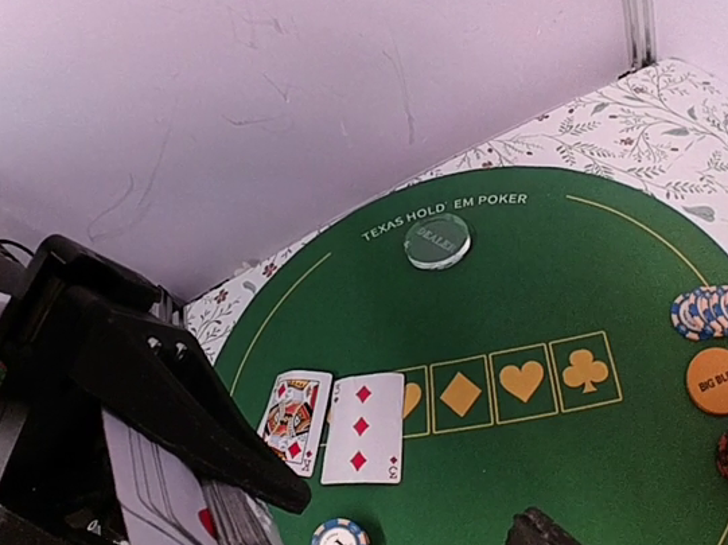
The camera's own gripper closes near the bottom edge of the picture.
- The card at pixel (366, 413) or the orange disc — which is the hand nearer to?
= card
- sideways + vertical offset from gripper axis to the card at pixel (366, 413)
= 0.6 inches to the right, 5.0 inches down
